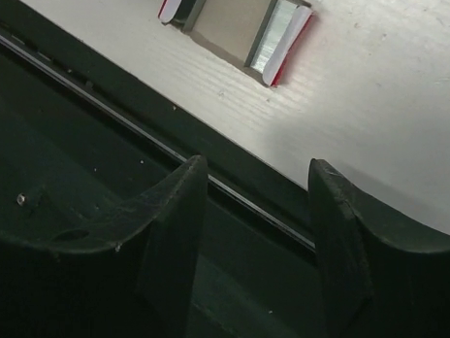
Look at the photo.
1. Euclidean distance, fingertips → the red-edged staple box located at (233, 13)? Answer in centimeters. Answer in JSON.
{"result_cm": 7.7}
